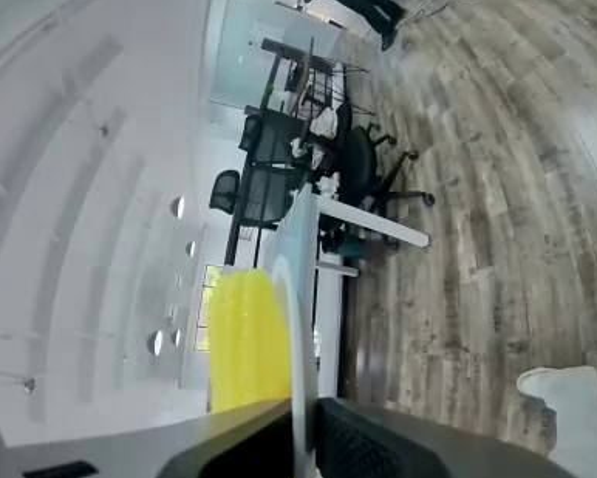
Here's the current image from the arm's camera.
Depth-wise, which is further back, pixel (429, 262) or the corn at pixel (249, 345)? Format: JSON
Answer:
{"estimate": "pixel (429, 262)"}
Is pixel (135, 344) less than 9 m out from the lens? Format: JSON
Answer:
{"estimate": true}
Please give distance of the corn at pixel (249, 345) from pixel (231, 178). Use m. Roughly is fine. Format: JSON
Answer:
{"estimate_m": 1.6}
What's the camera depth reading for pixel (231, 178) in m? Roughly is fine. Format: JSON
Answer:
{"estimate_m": 1.6}
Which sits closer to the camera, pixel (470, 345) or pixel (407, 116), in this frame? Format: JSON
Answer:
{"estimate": "pixel (470, 345)"}
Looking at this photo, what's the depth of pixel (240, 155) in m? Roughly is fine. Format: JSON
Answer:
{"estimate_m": 5.4}
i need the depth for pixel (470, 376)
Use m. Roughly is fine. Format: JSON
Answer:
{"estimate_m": 0.7}
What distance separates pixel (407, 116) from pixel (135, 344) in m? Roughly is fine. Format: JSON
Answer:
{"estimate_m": 6.5}
